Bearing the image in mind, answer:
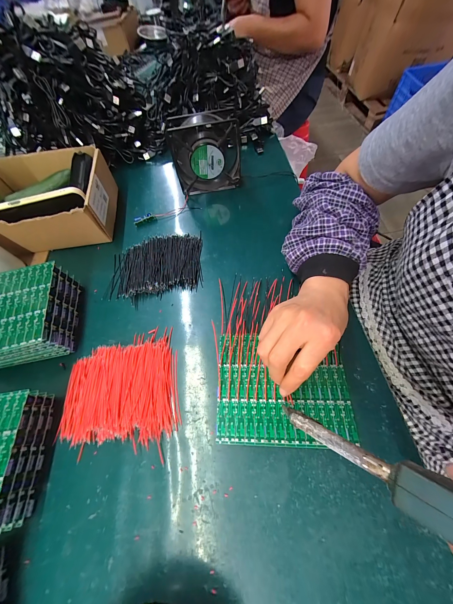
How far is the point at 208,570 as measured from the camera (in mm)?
208

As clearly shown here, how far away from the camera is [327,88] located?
5.985 feet

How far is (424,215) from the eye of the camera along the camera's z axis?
22.1 centimetres

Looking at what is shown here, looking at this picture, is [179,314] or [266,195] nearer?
[179,314]

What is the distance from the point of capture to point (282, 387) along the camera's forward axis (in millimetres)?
242

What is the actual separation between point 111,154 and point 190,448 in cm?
59.2

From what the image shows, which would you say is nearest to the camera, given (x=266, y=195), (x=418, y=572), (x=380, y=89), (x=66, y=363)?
(x=418, y=572)

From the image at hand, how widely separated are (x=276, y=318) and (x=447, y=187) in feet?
0.63

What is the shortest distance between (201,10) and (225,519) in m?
1.46

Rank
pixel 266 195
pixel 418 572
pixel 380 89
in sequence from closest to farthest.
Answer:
pixel 418 572, pixel 266 195, pixel 380 89

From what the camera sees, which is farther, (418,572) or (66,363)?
(66,363)

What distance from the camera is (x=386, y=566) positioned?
0.644 feet

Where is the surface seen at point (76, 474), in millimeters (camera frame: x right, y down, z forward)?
(-173, 198, 254)

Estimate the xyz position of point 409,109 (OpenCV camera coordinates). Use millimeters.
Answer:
(180, -189, 216)

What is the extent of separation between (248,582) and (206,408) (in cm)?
15.0

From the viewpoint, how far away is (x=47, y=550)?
0.738ft

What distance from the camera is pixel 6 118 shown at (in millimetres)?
424

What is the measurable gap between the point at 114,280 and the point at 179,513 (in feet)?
1.07

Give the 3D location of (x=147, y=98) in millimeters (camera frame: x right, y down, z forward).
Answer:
(-189, -487, 528)

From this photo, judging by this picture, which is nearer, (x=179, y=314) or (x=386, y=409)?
(x=386, y=409)

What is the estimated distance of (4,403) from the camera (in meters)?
0.25

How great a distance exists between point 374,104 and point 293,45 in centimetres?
121.6

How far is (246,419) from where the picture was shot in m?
0.25
